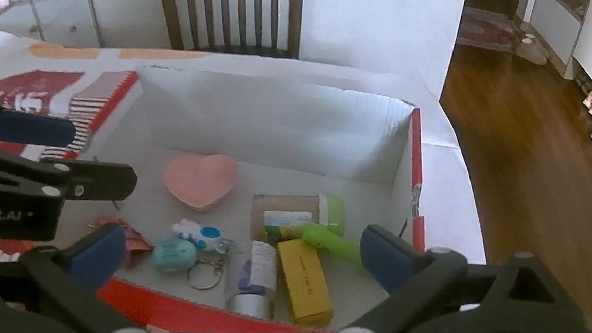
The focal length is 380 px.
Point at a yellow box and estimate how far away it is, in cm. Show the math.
Location: (311, 306)
Opposite edges: (286, 287), (325, 279)
Size in pixels = √((325 − 286)² + (287 − 279)²) = 40 px
Actual size ≈ 3.0 cm
Depth = focal length × actual size ÷ size in pixels = 380 × 3.0 ÷ 40 = 28.5 cm
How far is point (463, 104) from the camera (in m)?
1.661
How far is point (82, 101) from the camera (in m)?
0.492
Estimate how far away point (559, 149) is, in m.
1.394
